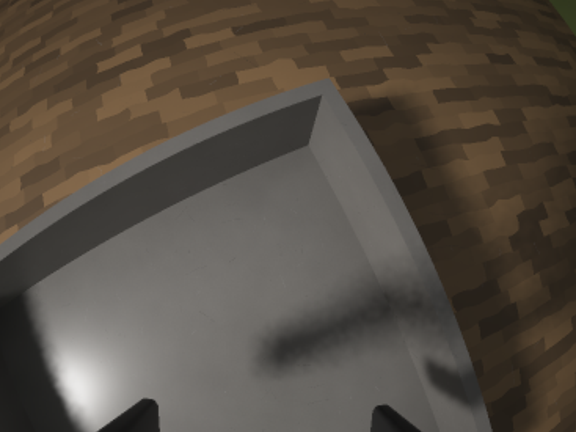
Tell me if point (x=54, y=184) is nearer to the camera than 84 mm. Answer in JSON.
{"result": false}
Along the camera's optical axis, how much farther is the bin at (x=240, y=357) than point (x=371, y=153), in millimeters? Answer in JSON.
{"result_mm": 23}
Compare the depth of point (x=366, y=399) and point (x=347, y=69). Which is farther? Answer in JSON.
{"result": "point (x=347, y=69)"}
Estimate the camera's range to point (x=418, y=327). Give it in millimeters. Answer in JSON.
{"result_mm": 139}
Could you estimate how far point (x=313, y=308) is from the camera, in millimeters? Answer in JSON.
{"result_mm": 163}
What distance separates point (x=124, y=54) from the camera, in millimeters? Answer in JSON.
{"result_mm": 201}
what's the real distance the bin at (x=240, y=357) to point (x=124, y=54)
Give it in millimeters. Answer in JSON.
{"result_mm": 215}
